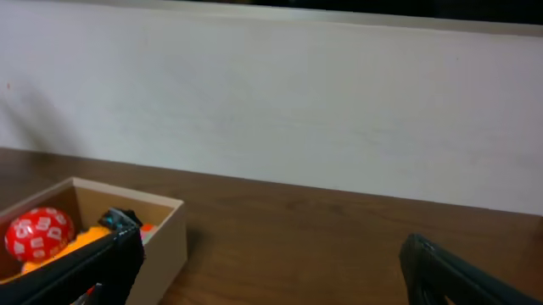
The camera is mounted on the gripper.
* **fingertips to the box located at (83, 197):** 0.42 m.
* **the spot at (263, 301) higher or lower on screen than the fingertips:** Lower.
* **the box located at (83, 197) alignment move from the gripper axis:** 0.28 m left; 0.16 m down.
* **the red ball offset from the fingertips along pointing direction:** 0.17 m.
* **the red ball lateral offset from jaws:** 0.26 m left.
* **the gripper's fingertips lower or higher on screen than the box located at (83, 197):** Lower.
